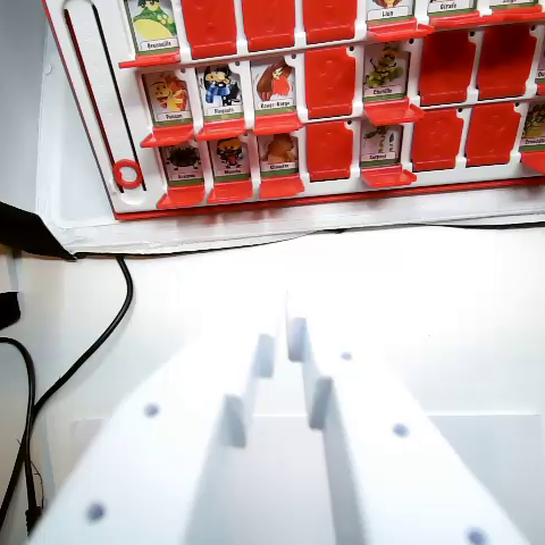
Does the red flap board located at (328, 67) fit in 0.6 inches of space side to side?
No.

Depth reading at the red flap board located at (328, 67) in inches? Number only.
8.9

